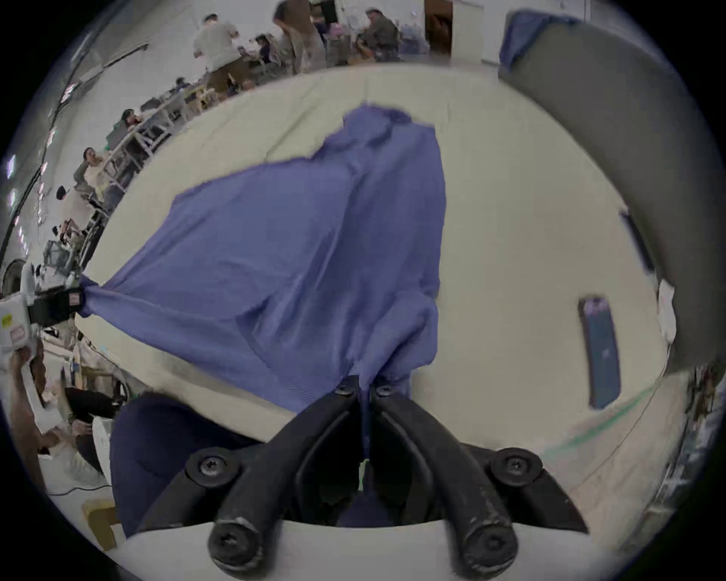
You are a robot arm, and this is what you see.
Q: What's the depth of the spot at (184, 251) in this frame?
(A) 94.3 cm
(B) 42.1 cm
(C) 63.1 cm
(D) 28.2 cm
A: (D)
Q: Quick one: the spot at (425, 177) or the spot at (292, 308), which is farther out from the camera?
(A) the spot at (292, 308)
(B) the spot at (425, 177)
A: (B)
Q: Is the spot at (320, 258) at a shallower depth than the spot at (352, 199)?
(A) Yes
(B) No
A: (A)
Q: From the camera, how far is the spot at (363, 298)?
(A) 2.5 cm
(B) 19.7 cm
(C) 4.9 cm
(D) 9.8 cm
A: (B)
Q: is the camera less than 40 cm away from the spot at (335, 331)
(A) No
(B) Yes
A: (B)
Q: Say how far the spot at (352, 199) is from the spot at (292, 308).
(A) 64.9 cm
(B) 40.9 cm
(C) 16.2 cm
(D) 25.8 cm
A: (C)
Q: Compute the norm of the vector from the spot at (320, 258) to the spot at (425, 177).
(A) 19.7 cm
(B) 30.0 cm
A: (A)
